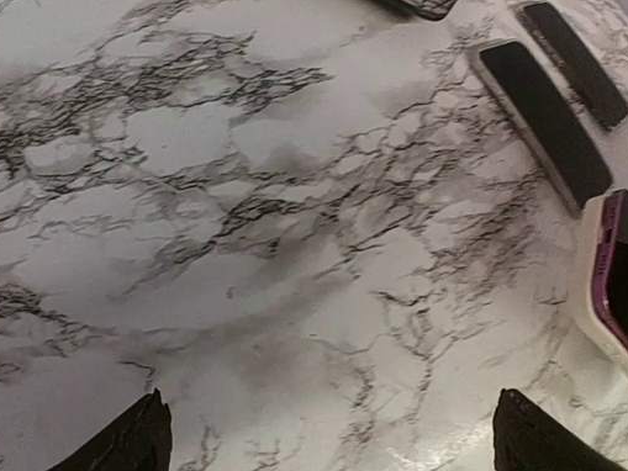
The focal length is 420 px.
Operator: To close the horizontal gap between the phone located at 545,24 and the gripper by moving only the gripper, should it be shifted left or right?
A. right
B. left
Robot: A. right
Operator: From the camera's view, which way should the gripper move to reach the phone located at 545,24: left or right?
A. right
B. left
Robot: A. right
